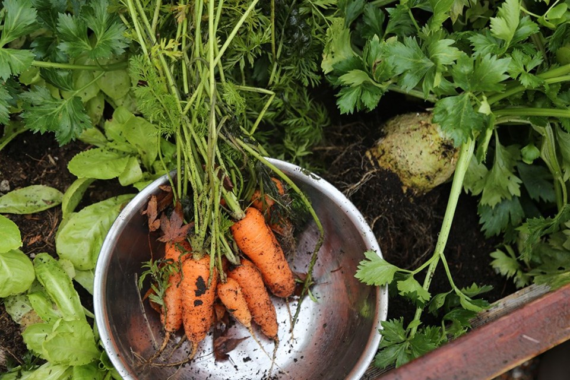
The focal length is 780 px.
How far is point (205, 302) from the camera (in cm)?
63.4
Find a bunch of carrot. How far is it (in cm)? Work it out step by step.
Location: (225, 278)
Edges: (161, 313), (278, 242)
Size in pixels = sqrt((278 - 161)^2 + (313 - 242)^2) = 137 px
Real size: about 11.3 cm
Depth = focal length * real size / size in pixels = 780 * 11.3 / 137 = 64.3 cm
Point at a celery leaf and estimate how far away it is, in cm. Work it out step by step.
Location: (54, 114)
Edges: (21, 96), (89, 127)
Size in pixels = sqrt((89 - 21)^2 + (127 - 96)^2) = 75 px
Real size: about 6.1 cm
Depth = focal length * real size / size in pixels = 780 * 6.1 / 75 = 63.4 cm
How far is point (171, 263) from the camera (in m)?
0.63
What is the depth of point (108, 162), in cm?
67.4
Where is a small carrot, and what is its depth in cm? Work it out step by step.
Location: (198, 299)
Edges: (192, 356), (200, 259)
Size in pixels = sqrt((200 - 192)^2 + (356 - 259)^2) = 97 px
Real size: about 7.9 cm
Depth = focal length * real size / size in pixels = 780 * 7.9 / 97 = 63.5 cm
